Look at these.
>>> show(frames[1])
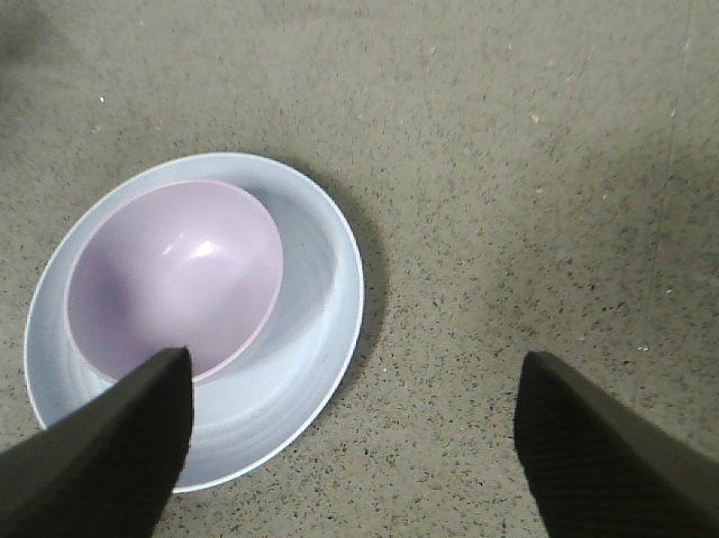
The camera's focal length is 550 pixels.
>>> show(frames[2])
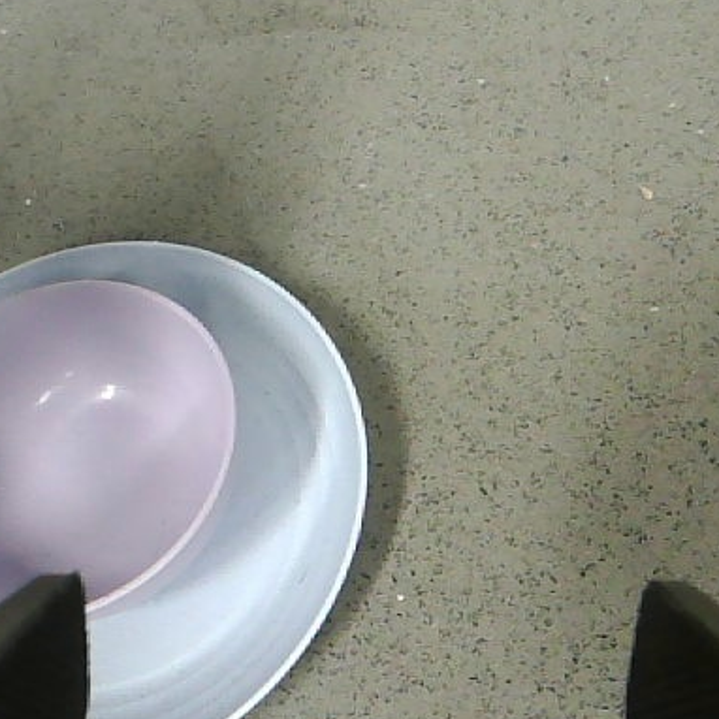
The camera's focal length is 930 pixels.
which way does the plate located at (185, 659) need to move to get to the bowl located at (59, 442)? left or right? left
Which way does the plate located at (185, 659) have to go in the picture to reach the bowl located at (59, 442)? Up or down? up
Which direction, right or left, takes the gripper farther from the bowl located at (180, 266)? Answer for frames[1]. right
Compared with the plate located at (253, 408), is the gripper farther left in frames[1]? No.
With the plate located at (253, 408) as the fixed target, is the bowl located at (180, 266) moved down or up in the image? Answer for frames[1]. down
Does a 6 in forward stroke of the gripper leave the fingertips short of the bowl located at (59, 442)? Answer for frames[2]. Yes.
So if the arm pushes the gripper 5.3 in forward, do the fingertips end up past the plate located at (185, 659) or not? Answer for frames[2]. No.
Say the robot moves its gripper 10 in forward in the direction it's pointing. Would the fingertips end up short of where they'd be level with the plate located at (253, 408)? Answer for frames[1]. No.
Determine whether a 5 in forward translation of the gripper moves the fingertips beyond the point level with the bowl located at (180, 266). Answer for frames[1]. No.
